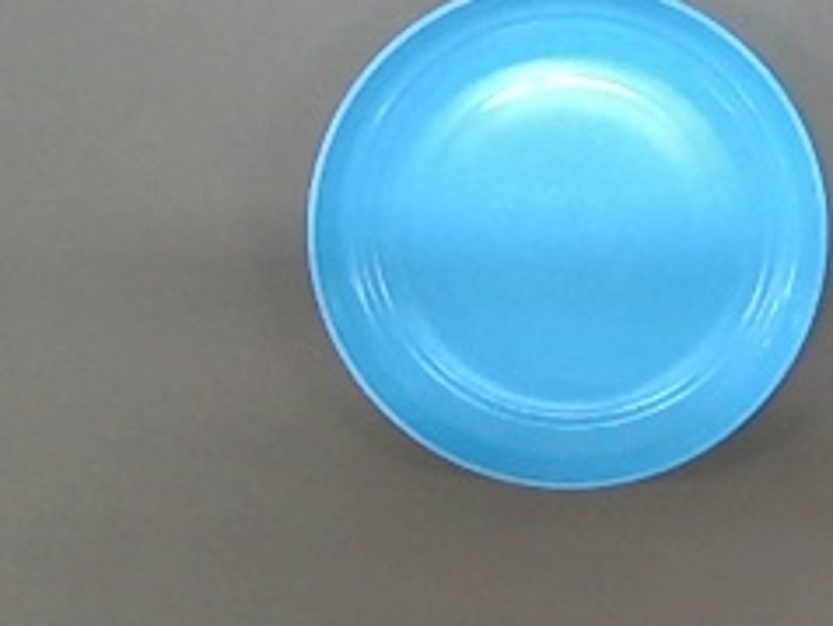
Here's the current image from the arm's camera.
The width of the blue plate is 19.7 centimetres.
